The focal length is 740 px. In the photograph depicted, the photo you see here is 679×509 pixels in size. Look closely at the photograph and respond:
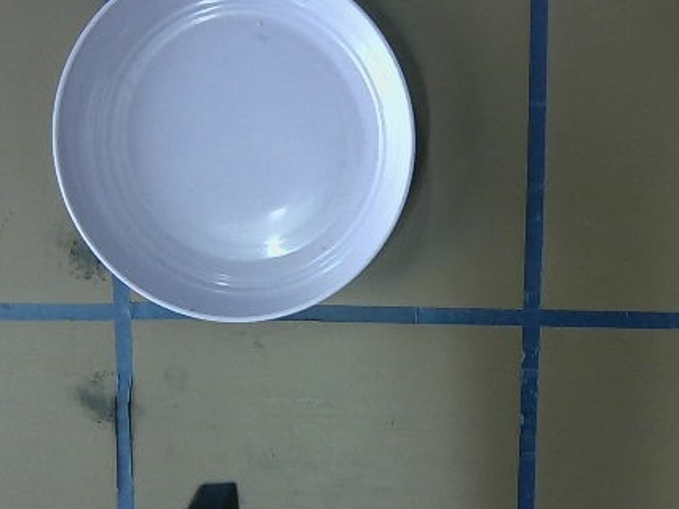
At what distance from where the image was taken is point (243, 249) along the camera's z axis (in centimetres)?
43.5

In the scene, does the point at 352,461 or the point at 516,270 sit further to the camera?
the point at 352,461

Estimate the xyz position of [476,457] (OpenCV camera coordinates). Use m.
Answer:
(0.081, 0.119, 0.434)

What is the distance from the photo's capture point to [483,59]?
406mm

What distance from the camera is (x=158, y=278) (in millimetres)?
429

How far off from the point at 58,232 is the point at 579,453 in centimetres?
33.3

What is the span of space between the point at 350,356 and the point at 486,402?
8.4 cm

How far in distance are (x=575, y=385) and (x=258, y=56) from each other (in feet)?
0.86

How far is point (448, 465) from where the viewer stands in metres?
0.44

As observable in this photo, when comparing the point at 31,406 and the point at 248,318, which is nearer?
the point at 248,318

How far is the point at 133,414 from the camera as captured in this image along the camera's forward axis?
0.46m

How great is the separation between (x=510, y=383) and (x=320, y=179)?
0.531ft

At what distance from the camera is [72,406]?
18.32 inches

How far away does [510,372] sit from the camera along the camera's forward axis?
0.42 meters

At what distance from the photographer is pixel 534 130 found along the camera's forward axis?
0.41m

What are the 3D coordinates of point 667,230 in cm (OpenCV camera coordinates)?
(18.5, -1.3, 40.3)

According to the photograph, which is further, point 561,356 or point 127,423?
point 127,423
